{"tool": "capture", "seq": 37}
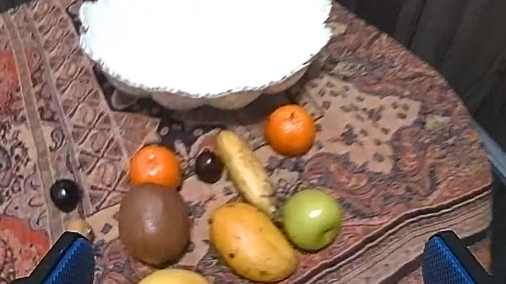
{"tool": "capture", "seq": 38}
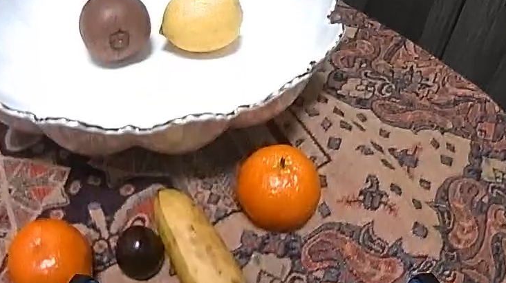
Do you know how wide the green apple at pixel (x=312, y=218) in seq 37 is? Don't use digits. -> five centimetres
